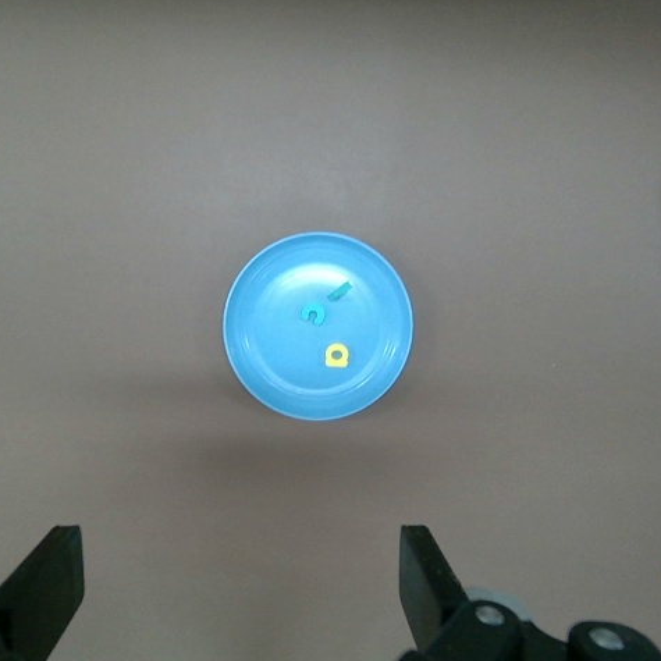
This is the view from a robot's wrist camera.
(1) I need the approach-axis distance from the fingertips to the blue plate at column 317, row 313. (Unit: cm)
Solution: 42 cm more.
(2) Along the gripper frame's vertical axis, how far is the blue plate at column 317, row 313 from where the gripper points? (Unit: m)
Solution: It's 0.05 m up in the gripper's frame.
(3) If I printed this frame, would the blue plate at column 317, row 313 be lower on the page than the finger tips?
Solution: No.
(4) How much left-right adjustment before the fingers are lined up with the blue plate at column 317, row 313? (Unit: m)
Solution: From here, 0.05 m to the right.
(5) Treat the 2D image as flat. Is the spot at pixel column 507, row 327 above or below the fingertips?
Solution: In the 2D image, the spot at pixel column 507, row 327 is above the fingertips.
